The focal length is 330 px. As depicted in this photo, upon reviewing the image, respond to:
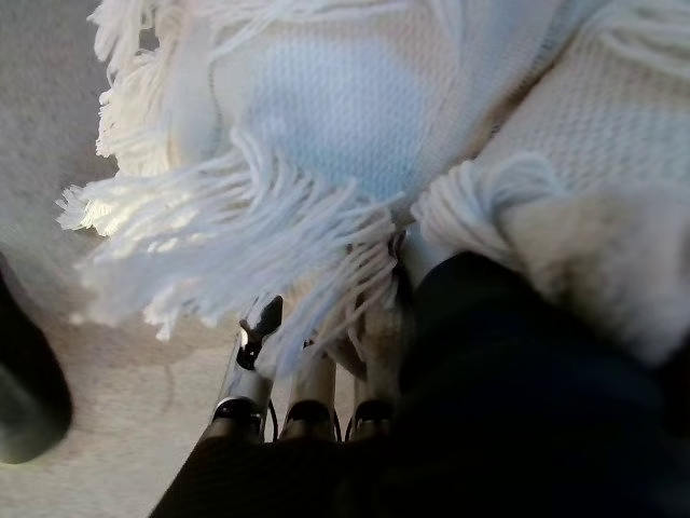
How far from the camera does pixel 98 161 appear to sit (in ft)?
0.86

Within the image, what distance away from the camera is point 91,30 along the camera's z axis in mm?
273

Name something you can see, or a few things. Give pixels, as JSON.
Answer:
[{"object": "cushion", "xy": [356, 107]}]

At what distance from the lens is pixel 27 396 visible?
22.5 cm

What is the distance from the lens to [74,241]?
25.1cm

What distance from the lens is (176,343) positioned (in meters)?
0.27

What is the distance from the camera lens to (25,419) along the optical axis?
0.735 feet

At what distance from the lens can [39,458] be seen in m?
0.23

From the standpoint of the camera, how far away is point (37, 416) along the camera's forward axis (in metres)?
0.23
